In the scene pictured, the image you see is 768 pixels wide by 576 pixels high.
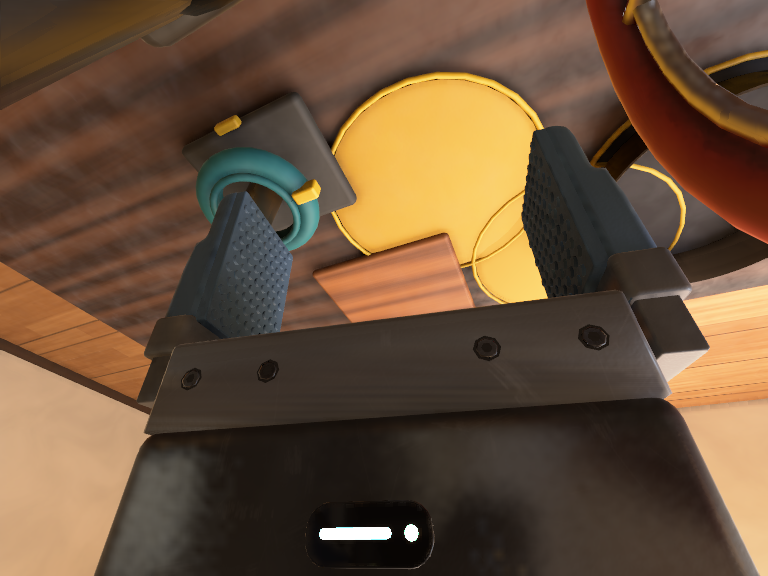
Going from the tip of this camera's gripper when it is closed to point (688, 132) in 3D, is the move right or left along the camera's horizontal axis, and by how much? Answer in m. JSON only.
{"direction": "right", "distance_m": 0.130}

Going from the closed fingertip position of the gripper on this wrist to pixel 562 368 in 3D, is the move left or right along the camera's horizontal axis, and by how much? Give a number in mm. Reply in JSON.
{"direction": "right", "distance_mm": 27}

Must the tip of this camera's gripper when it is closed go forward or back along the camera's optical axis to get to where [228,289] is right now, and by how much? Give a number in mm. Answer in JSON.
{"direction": "back", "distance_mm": 24}

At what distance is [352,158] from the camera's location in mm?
399

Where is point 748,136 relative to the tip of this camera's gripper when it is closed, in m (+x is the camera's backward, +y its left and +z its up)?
(0.005, -0.127, 0.023)

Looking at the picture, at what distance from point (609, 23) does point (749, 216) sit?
13.8 cm

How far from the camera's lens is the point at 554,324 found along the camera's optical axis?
0.062 m

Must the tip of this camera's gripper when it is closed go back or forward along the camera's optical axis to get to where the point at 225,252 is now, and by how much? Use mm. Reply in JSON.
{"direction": "back", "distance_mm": 23}

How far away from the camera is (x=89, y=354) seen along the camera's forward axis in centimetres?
229.8

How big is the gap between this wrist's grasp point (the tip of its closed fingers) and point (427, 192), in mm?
317

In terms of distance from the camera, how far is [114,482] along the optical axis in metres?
2.567

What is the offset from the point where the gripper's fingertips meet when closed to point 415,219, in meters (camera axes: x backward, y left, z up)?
(-0.332, -0.039, 0.060)

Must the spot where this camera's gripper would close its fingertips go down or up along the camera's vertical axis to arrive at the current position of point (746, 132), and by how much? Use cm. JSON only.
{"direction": "up", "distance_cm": 2.4}

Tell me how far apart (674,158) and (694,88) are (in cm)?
2.8

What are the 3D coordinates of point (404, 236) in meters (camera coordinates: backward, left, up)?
(-0.482, -0.029, 0.072)

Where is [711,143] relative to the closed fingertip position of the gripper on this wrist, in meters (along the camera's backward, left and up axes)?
(-0.013, -0.131, 0.028)

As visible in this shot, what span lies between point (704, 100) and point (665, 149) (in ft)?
0.076

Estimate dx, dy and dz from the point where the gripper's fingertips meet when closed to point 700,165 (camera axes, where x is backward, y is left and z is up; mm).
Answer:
(-13, -127, 19)

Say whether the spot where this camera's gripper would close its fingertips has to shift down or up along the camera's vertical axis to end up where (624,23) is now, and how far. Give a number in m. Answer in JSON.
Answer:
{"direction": "up", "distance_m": 0.109}

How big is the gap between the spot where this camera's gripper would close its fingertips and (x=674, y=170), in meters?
0.133
